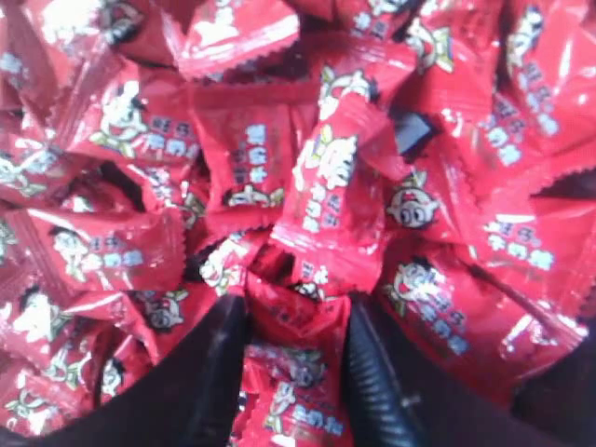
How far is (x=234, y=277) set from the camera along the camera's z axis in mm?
116

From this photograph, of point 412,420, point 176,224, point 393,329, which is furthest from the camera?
point 176,224

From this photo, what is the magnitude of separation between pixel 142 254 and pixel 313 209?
0.051 m

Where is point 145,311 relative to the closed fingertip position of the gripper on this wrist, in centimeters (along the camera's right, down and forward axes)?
(-4.2, -0.1, 1.0)

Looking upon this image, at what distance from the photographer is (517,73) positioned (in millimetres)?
98

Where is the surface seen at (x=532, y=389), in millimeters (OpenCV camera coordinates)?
(61, 48, 119)

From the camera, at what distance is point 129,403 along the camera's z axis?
2.70 inches

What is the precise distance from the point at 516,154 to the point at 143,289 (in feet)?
0.332

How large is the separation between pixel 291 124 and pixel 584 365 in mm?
91

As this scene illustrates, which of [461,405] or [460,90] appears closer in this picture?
[461,405]

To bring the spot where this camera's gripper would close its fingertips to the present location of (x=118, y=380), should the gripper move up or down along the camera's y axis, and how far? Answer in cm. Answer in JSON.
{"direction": "down", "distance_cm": 2.4}

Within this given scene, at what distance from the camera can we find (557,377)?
115 millimetres

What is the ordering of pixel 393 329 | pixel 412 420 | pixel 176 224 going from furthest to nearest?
pixel 176 224 → pixel 393 329 → pixel 412 420

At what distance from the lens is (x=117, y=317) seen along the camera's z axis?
13.3 centimetres

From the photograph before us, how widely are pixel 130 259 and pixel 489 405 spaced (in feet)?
0.303

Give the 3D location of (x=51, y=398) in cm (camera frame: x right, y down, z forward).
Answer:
(-7.9, 6.3, 14.9)

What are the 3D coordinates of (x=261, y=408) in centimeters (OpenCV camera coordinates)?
(-0.9, 5.1, 11.6)

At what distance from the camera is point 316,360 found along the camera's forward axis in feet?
0.361

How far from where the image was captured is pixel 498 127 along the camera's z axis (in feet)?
0.345

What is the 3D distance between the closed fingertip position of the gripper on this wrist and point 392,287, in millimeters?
28

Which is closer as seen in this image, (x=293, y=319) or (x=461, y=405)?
(x=461, y=405)

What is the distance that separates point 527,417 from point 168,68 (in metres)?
0.124

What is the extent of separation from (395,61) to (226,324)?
69 mm

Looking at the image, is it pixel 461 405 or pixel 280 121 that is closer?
pixel 461 405

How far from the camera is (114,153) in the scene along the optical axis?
0.110 metres

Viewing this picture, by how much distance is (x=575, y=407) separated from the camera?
0.350 feet

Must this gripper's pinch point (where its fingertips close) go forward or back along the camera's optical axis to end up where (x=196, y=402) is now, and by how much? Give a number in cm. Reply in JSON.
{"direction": "back", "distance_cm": 5.1}
